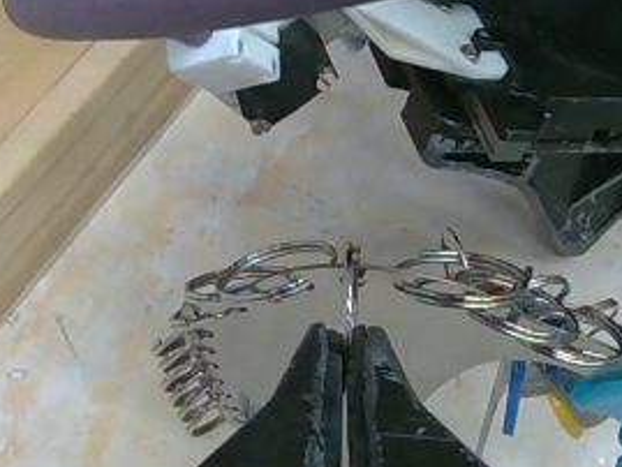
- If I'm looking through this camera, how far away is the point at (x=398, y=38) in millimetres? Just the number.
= 215
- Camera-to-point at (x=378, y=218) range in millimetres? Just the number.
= 351
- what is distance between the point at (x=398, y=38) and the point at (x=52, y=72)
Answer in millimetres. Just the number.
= 226
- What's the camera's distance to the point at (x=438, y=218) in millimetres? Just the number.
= 349
